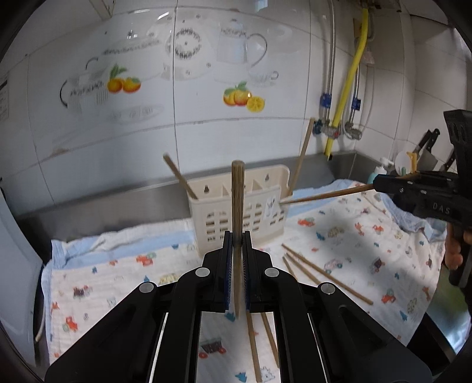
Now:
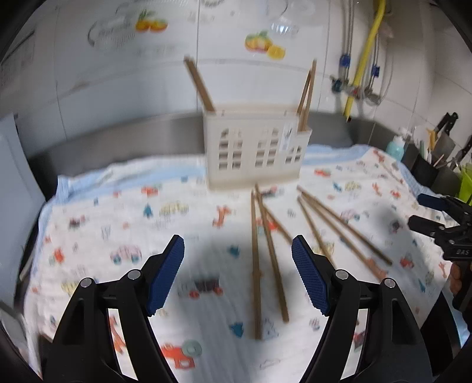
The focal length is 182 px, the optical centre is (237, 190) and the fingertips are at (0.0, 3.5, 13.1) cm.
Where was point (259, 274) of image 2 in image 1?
[254, 333]
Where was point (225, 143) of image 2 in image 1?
[212, 222]
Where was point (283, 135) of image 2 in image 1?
[266, 207]
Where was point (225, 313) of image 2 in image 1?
[230, 366]
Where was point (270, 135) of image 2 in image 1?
[254, 209]
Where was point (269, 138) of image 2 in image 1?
[253, 211]
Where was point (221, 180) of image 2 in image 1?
[210, 249]
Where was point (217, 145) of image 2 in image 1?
[204, 224]
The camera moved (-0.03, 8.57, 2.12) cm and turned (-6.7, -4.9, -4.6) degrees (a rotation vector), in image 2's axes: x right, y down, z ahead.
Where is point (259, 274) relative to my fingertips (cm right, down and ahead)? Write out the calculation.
Same point in image 1: (254, 333)
Lens distortion: too large to triangulate
Estimated depth ≈ 20.9 cm
Right of the camera ≈ 2.7 cm
Down from the camera ≈ 10.5 cm
Offset = (right, down, depth) − fingertips = (2.7, 10.5, 20.9) − (0.0, 3.5, 13.1) = (2.7, 7.0, 7.8) cm
Between the fingers? no
